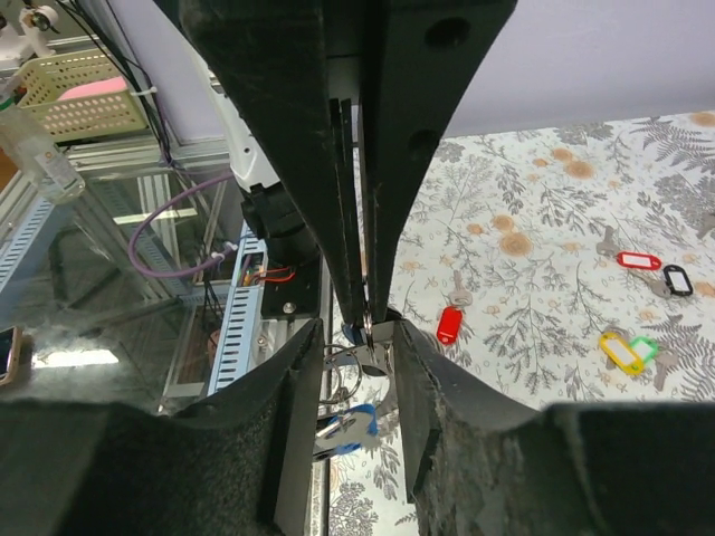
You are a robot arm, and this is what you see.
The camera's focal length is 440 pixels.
Sweeping right in the camera image, does the gripper travel toward or away from the red tag at (450, 323)?
=> Toward.
In photo terms, if a rope tied to the yellow tag at (629, 362) is pulled rightwards, does the yellow tag at (629, 362) move away from the centre or toward the centre?
=> Away from the centre.
From the camera's view, which of the two is not the rightmost: the yellow tag at (629, 362) or the red tag at (450, 323)?
=> The red tag.
